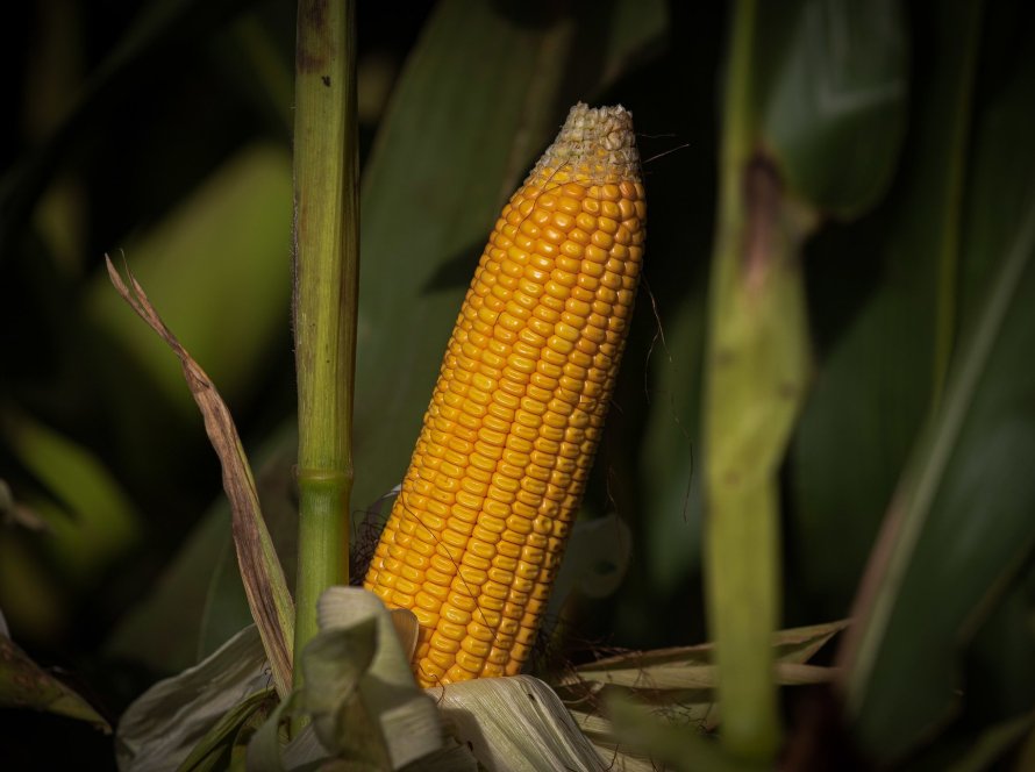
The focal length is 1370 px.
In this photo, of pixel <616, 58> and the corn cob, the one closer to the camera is the corn cob.
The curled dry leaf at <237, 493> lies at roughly 40.3 cm from the camera.
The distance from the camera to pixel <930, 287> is 44.6 cm.
